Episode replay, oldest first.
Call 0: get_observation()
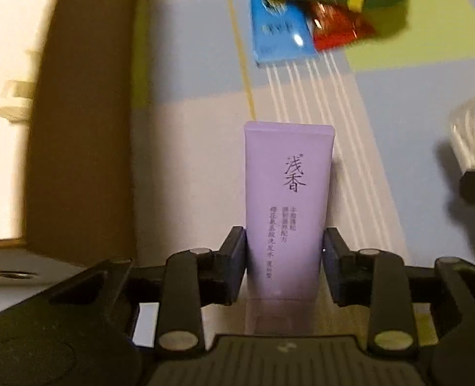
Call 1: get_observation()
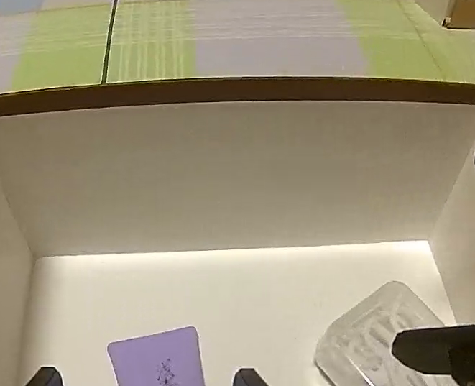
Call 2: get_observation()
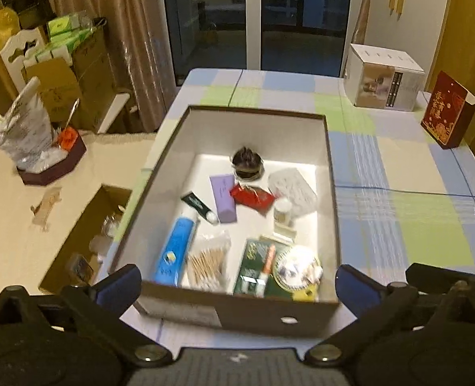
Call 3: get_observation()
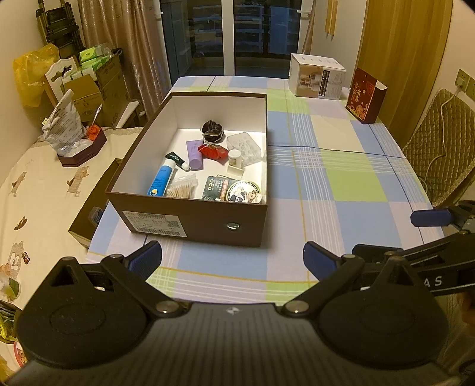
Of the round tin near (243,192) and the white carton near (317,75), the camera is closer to the round tin.
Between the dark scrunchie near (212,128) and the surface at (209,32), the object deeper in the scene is the surface at (209,32).
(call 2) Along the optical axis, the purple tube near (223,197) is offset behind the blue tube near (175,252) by 0.07 m.
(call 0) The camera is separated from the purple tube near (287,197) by 0.14 m.
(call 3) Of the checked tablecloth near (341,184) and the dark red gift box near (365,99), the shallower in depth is the checked tablecloth.
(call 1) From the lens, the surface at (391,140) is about 0.22 m away.
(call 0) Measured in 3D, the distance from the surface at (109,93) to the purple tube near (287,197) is 0.11 m.
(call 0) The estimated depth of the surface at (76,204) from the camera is 0.13 m.
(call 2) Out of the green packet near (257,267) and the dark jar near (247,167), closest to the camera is the green packet.
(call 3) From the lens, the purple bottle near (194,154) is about 0.44 m away.
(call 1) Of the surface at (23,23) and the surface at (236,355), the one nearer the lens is the surface at (236,355).
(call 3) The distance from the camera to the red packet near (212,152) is 0.45 m.
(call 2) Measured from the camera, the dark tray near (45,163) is 0.86 m away.
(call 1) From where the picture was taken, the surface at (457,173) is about 0.24 m away.
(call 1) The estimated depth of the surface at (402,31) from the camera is 0.43 m.
